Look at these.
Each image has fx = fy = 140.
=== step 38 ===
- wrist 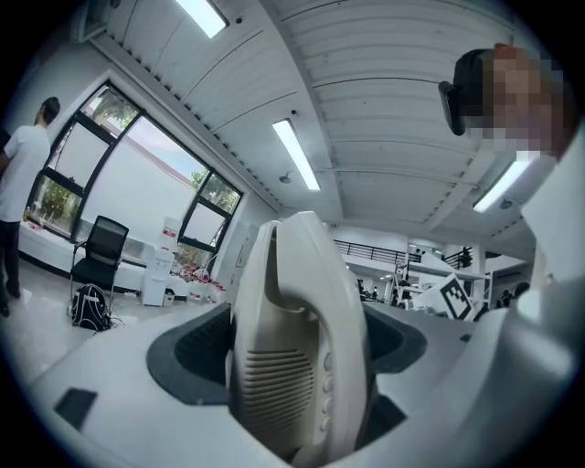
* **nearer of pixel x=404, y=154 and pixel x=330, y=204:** pixel x=404, y=154
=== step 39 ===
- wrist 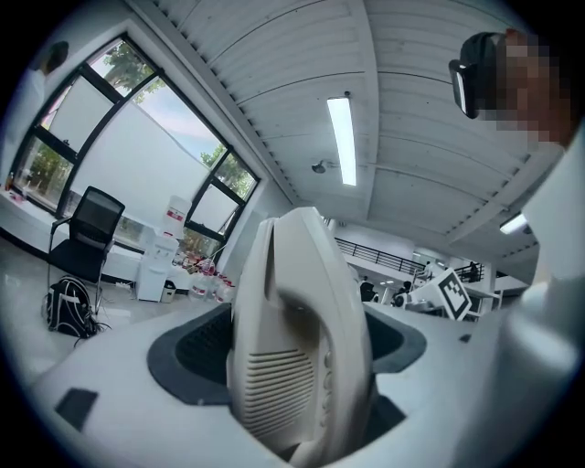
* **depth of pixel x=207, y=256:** 2.29m
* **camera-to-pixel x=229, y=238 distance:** 2.49m
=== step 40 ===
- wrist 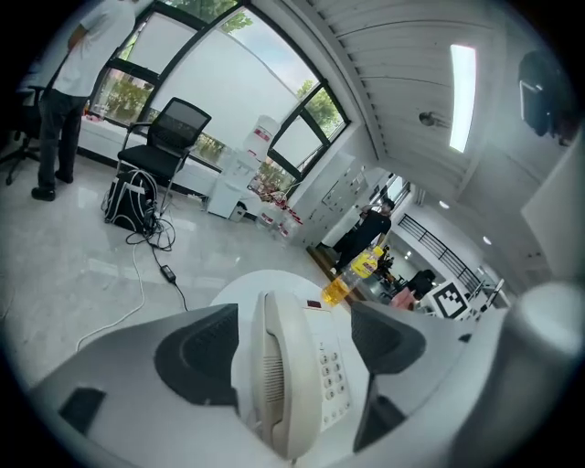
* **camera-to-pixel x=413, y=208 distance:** 5.34m
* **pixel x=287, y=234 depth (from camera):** 2.08m
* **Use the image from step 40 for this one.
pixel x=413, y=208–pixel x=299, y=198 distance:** 6.48m
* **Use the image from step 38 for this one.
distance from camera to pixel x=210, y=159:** 2.10m
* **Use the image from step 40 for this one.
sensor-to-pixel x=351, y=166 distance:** 1.95m
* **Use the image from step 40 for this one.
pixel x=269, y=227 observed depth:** 2.15m
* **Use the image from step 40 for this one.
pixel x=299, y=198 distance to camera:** 2.36m
